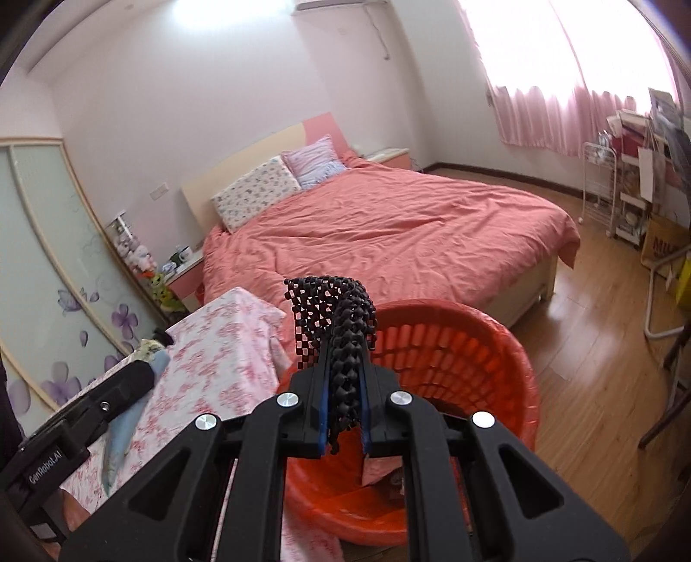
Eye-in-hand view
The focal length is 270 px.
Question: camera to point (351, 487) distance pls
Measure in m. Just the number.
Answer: 0.27

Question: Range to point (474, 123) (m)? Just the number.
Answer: 2.04

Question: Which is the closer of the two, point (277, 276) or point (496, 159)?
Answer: point (277, 276)

